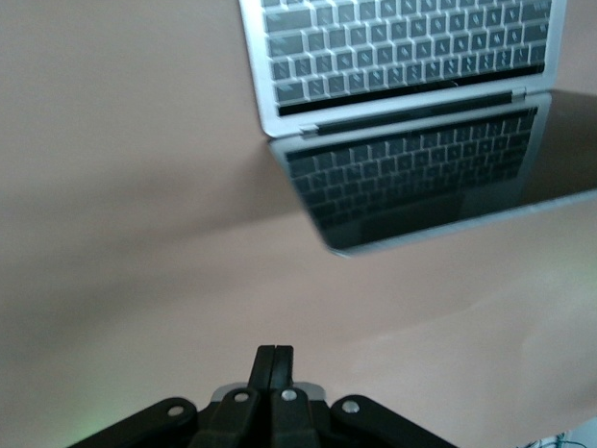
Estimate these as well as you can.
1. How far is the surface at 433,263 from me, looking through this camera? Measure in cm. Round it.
Around 44 cm.
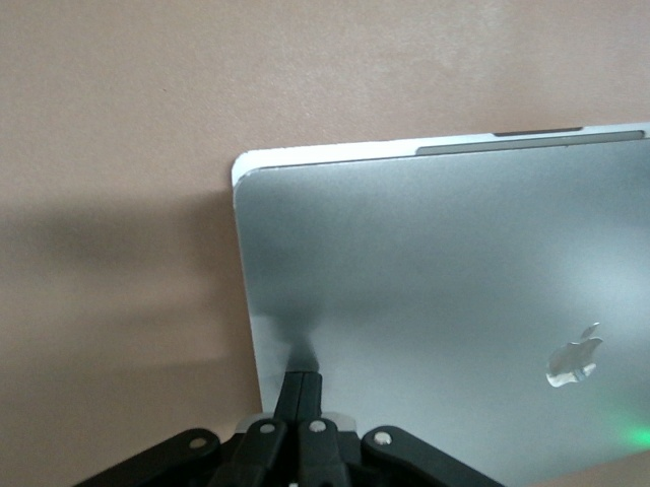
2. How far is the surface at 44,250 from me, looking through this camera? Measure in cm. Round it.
Around 16 cm.
